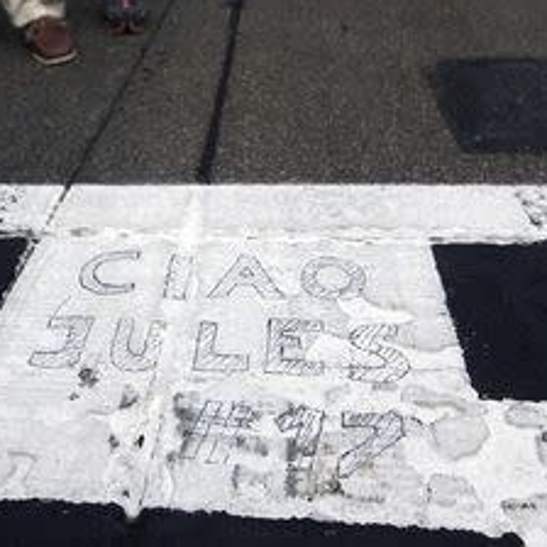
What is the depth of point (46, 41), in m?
2.328
